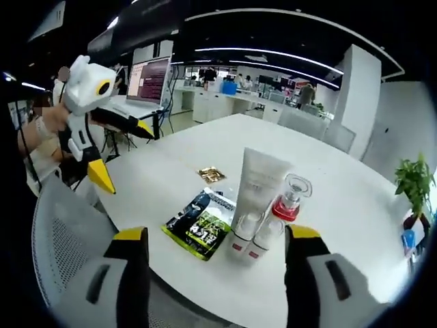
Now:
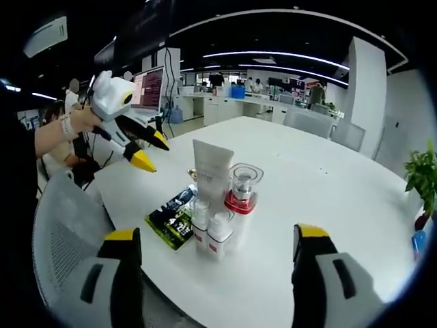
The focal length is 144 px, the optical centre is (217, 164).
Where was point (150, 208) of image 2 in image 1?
[165, 215]
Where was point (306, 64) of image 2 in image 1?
[299, 65]
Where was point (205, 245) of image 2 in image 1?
[241, 253]
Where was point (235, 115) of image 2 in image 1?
[227, 111]
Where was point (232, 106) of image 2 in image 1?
[223, 101]
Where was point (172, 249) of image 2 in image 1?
[201, 260]
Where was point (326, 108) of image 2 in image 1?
[315, 109]
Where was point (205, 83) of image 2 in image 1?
[194, 77]
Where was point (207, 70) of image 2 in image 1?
[197, 64]
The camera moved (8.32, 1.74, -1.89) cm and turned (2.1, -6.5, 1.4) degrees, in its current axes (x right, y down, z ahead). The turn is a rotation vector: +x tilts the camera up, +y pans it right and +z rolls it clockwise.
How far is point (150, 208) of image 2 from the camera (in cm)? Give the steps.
Match in image 1: (165, 215)
Lens distortion: too large to triangulate
Estimated depth ~ 30.9 cm
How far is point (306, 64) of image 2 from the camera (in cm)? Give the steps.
Match in image 1: (299, 65)
Lens distortion: too large to triangulate
Estimated depth ~ 337.3 cm
